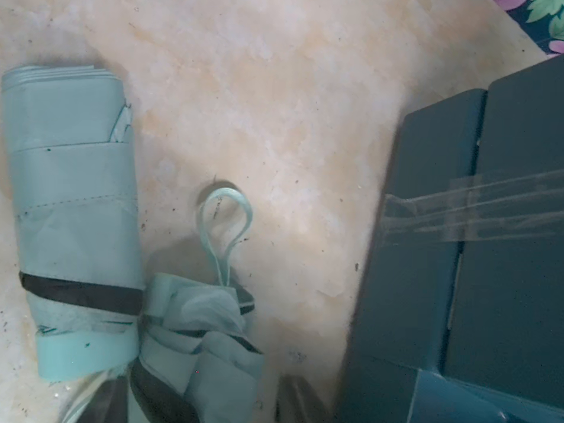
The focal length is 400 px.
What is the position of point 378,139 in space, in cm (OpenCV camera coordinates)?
(8.2, -6.2, 37.5)

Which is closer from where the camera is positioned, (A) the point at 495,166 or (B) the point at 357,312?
(A) the point at 495,166

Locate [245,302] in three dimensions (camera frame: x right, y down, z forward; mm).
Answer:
(-25, 52, 253)

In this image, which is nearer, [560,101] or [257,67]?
[560,101]

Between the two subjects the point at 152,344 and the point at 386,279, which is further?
the point at 386,279

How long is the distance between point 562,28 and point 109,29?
0.56 m

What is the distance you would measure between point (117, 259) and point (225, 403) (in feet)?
0.30

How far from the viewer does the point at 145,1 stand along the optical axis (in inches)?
10.56

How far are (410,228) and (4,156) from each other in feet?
0.93

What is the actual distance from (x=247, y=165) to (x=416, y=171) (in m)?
0.14

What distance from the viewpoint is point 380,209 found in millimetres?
366

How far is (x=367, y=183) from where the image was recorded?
1.187 feet

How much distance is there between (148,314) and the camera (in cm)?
22.8

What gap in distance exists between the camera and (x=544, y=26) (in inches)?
21.76

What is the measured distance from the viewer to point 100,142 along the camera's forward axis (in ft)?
0.68

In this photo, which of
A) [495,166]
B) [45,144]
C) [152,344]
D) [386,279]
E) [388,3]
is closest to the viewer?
[45,144]

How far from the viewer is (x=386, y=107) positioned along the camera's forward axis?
0.39 m

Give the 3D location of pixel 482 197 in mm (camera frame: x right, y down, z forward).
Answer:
(126, -10, 288)

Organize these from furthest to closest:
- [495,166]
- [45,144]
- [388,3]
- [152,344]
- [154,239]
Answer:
[388,3], [495,166], [154,239], [152,344], [45,144]

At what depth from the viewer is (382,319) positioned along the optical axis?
0.31 meters

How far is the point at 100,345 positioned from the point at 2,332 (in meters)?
0.06

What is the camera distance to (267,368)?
0.29 m
